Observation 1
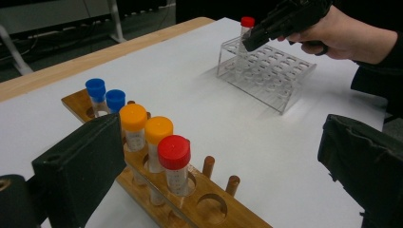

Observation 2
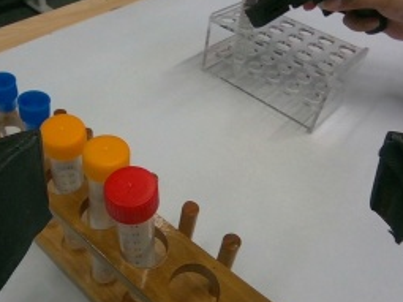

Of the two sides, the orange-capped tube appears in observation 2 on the left.
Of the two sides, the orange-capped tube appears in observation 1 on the left.
